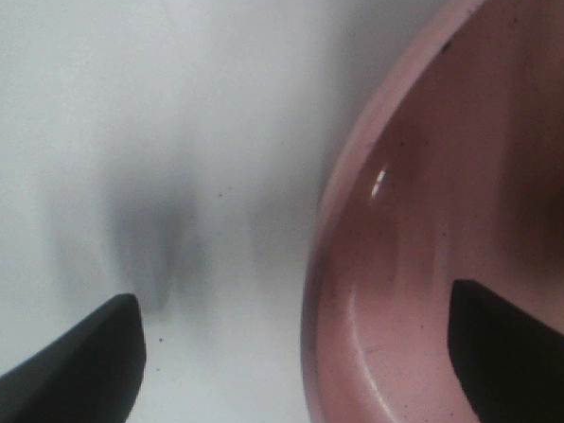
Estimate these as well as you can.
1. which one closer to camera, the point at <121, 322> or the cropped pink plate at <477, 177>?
The point at <121, 322>
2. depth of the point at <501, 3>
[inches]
~4.4 inches
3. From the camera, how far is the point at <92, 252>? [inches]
~4.9 inches
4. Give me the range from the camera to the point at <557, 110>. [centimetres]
~12.2 centimetres
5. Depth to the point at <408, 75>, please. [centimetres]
~11.5 centimetres
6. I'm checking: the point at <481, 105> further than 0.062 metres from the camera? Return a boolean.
True
